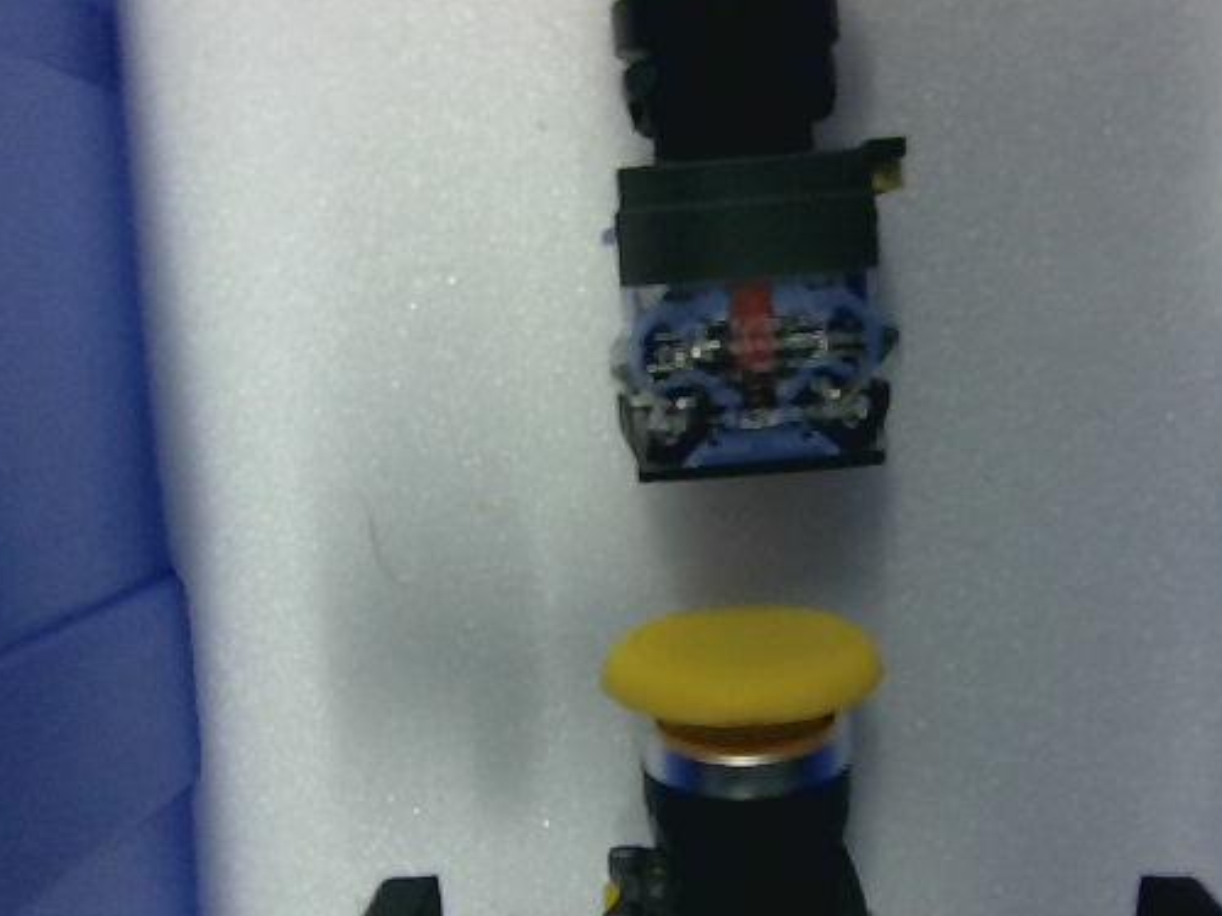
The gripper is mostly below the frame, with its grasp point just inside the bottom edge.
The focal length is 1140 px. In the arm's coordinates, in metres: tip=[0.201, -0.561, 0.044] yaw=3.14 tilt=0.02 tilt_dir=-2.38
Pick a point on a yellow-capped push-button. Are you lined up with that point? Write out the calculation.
Yellow-capped push-button: at (735, 664)
Spot straight below the gripper: (799, 899)
Error right in the image ~ -0.008 m
Error up in the image ~ 0.034 m
Image right, in the arm's axes = (cos(yaw), sin(yaw)) = (cos(3.14), sin(3.14)) = (-1.000, 0.002)
Image up, in the arm's axes = (-sin(yaw), cos(yaw)) = (-0.002, -1.000)
Move = error right * image right + error up * image up = -0.008 * (-1.000, 0.002) + 0.034 * (-0.002, -1.000) = (0.008, -0.034) m
Target = tip + move = (0.201, -0.561) + (0.008, -0.034) = (0.209, -0.595) m
Distance to move = sqrt(0.008**2 + (-0.034)**2) = 0.035 m
Lined up (within 0.02 m)? 0.035 >= 0.02, so no
